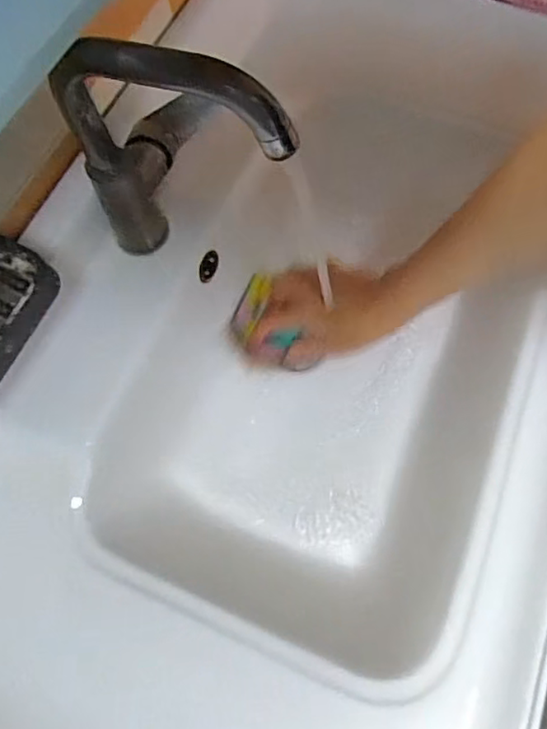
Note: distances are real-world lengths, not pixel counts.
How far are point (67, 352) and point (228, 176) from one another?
251 mm

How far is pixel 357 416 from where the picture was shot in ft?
2.083

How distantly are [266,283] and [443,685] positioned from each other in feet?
1.299

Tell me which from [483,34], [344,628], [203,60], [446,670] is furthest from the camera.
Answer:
[483,34]

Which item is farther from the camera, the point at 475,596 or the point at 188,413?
the point at 188,413

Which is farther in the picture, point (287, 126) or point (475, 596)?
point (475, 596)

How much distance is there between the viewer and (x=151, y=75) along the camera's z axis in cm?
31.9

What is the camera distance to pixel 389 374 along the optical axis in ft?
2.086

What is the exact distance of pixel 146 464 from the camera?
1.978 ft

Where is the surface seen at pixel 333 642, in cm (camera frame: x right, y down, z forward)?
(4.8, 20.4, 48.4)

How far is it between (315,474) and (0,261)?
35.8 centimetres

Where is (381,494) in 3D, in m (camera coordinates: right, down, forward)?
(0.108, 0.123, 0.605)

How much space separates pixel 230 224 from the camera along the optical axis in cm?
66.6

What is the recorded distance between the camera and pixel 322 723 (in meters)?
0.459

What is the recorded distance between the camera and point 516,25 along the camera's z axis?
609mm

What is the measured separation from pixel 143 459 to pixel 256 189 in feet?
1.021

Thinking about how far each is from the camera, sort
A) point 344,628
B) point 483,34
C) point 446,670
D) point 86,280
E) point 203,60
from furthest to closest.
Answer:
point 483,34, point 86,280, point 344,628, point 446,670, point 203,60

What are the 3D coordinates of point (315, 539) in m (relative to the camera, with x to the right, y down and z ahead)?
(0.043, 0.160, 0.594)

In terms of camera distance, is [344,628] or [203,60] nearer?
[203,60]

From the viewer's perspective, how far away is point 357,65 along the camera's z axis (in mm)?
648

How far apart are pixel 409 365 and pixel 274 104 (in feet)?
1.210

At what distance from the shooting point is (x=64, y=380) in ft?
1.843

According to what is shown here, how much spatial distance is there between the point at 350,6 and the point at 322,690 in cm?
67.7
